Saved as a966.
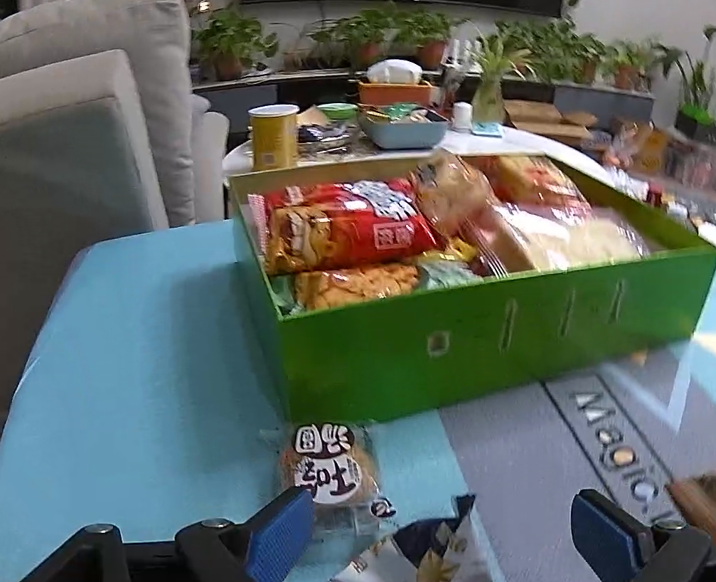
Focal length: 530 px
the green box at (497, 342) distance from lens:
9.9 in
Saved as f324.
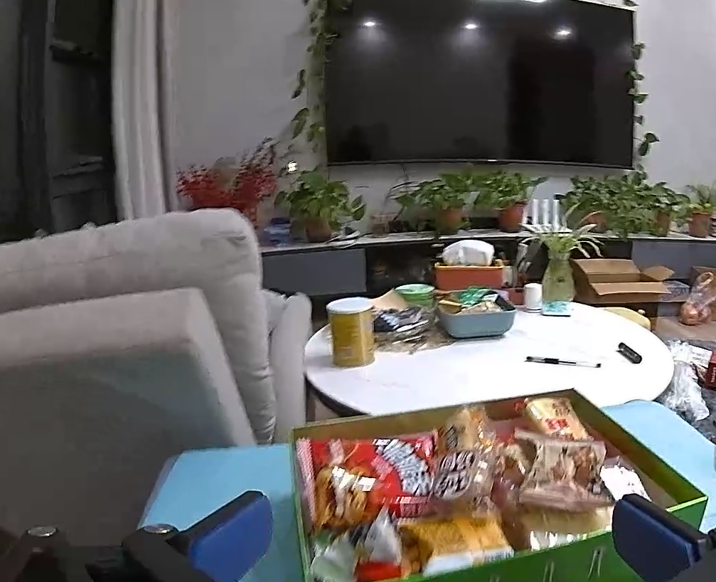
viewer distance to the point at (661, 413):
21.1 in
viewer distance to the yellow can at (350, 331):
38.7 in
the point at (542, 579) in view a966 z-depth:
6.7 in
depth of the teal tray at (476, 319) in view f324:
42.6 in
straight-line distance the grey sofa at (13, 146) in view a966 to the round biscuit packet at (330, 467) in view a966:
14.8 in
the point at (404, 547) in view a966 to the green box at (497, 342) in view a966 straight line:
4.9 in
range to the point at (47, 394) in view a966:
10.7 in
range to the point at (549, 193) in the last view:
100.2 in
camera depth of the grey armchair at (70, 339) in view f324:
18.8 in
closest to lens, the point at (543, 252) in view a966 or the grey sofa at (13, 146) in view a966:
The point at (543, 252) in view a966
